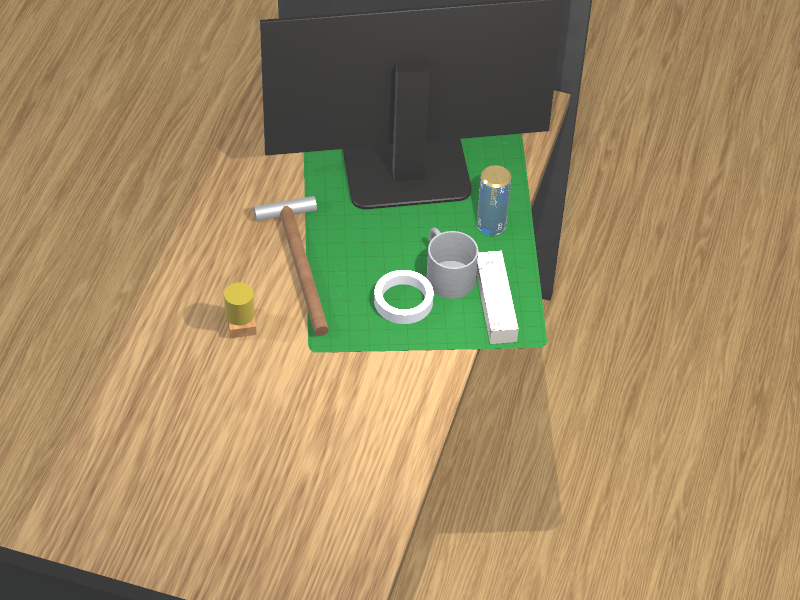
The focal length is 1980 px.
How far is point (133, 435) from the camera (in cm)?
323.0
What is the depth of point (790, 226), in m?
4.430
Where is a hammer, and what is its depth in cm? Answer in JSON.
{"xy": [298, 252], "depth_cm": 345.6}
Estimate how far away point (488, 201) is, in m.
3.456
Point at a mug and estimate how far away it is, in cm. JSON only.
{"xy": [451, 263], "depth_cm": 347.8}
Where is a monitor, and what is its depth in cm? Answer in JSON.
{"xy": [408, 90], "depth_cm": 341.8}
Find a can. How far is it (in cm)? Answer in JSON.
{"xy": [493, 200], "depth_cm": 345.0}
